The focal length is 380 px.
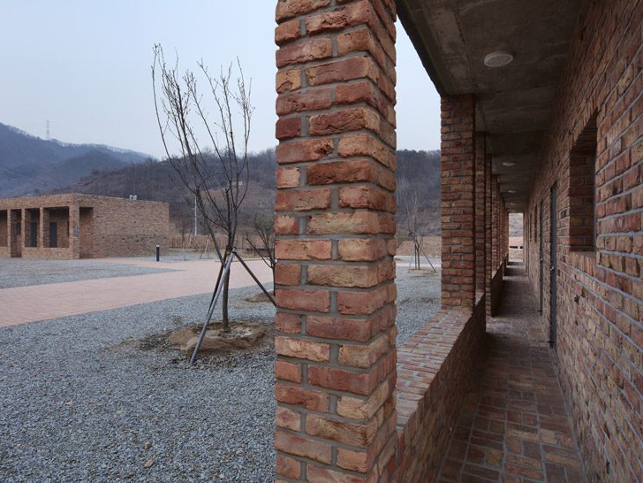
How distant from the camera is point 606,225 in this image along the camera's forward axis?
1.92 meters

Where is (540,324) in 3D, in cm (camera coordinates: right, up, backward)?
(339, -128, -589)

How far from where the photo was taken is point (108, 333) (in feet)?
17.6

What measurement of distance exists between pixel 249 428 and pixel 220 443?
0.25m

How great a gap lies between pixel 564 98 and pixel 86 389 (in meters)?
5.11

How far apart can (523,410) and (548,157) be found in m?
3.61

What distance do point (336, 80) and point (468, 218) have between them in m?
3.36

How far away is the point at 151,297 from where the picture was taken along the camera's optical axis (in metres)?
8.43

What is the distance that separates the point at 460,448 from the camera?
2591 mm

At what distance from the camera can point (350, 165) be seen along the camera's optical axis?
1164 millimetres

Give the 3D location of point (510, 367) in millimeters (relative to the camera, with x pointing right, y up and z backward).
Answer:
(2056, -1372, -4154)

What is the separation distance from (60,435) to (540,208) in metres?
6.86

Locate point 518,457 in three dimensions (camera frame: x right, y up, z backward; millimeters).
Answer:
(1283, -1403, -2475)

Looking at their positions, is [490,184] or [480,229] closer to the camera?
[480,229]

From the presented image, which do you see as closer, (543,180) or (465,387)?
(465,387)

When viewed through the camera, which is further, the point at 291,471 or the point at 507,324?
the point at 507,324

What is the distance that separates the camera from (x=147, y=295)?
8668mm

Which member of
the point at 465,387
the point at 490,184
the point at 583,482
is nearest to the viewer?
the point at 583,482

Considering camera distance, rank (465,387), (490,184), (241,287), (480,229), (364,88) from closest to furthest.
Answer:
(364,88)
(465,387)
(480,229)
(490,184)
(241,287)

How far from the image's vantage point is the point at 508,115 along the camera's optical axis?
5088 mm

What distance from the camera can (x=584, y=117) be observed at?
2519 millimetres

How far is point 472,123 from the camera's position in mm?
4254

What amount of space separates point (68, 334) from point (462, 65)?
5.91 m
